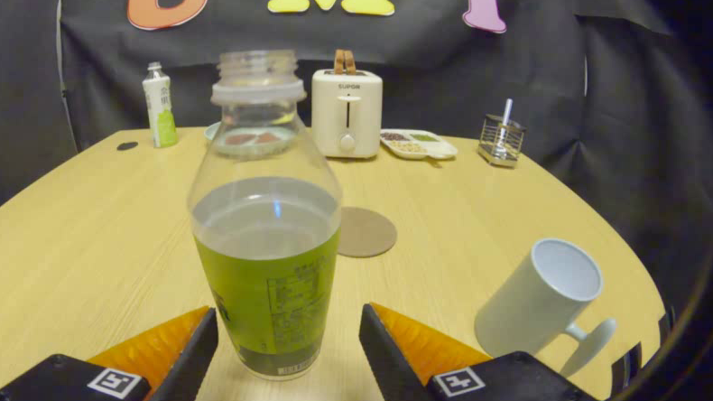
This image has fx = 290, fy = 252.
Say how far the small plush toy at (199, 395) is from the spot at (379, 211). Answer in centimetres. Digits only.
small plush toy not visible
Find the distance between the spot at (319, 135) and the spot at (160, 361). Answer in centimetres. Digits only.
45.6
